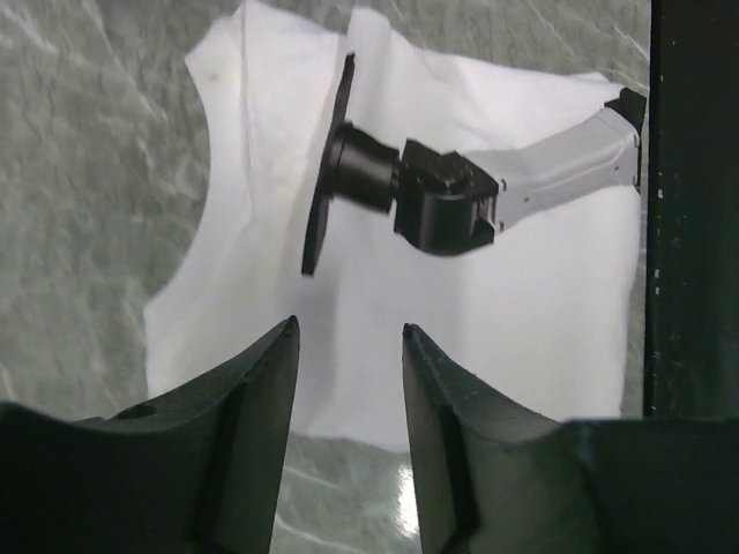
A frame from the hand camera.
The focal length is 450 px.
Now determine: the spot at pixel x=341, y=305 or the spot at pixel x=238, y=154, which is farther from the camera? The spot at pixel x=238, y=154
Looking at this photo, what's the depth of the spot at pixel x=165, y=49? Around 25.5 centimeters
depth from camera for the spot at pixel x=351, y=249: Around 21.9 centimeters
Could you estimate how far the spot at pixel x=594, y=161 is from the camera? Around 24.4 centimeters
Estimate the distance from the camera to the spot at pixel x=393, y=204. Around 22.6 centimeters
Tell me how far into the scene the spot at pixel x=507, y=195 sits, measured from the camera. Around 23.1 centimeters
